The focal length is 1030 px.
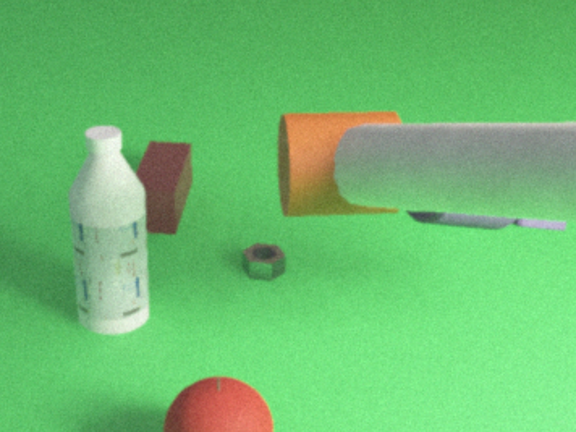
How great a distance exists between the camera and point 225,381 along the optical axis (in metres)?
0.756

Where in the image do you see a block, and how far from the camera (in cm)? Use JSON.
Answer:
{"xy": [165, 183], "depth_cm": 109.3}

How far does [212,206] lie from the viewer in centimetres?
116.0

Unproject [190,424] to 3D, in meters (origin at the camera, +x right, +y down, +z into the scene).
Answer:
(-0.070, 0.148, 0.727)

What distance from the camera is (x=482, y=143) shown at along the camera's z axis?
0.548 m

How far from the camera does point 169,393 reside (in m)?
0.858

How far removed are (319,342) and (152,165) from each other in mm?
315

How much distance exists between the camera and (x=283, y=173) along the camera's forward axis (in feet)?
2.161

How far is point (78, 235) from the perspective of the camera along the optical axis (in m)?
0.894

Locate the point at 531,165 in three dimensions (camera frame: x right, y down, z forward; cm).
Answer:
(12.2, -2.5, 51.9)

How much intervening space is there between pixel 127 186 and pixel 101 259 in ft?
0.227

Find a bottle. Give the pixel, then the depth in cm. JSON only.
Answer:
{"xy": [109, 238], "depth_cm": 88.6}

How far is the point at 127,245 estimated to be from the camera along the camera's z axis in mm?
896

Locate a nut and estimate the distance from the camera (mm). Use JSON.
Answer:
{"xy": [264, 261], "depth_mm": 1016}

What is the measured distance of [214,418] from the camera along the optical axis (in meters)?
0.725
